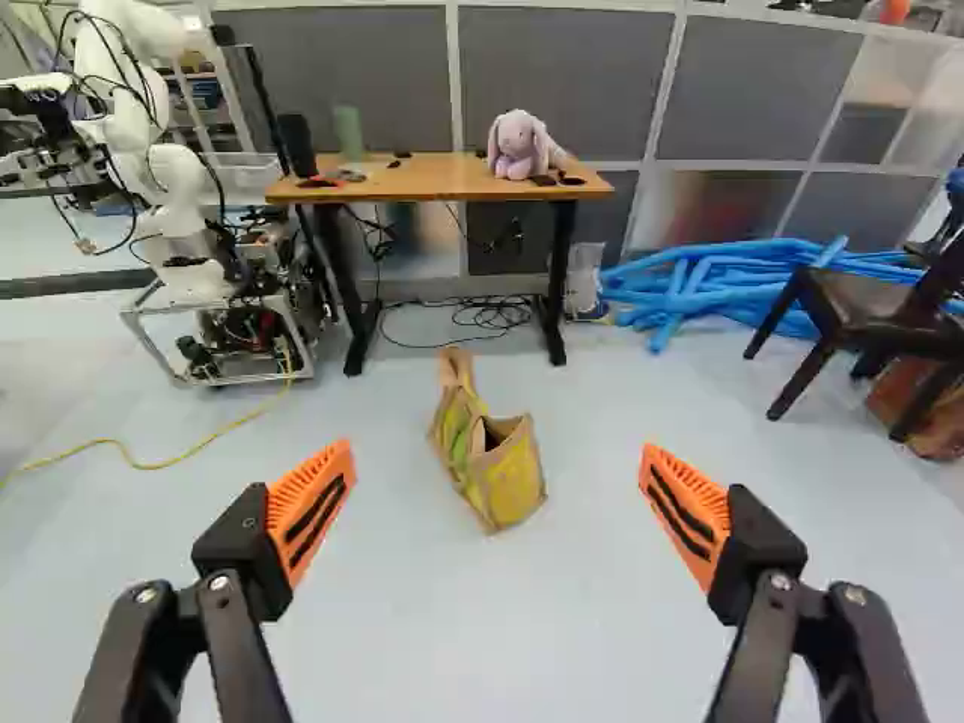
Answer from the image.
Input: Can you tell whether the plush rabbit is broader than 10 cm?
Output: yes
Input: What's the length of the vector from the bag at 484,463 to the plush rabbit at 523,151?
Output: ~97.1 cm
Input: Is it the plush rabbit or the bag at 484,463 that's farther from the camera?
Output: the plush rabbit
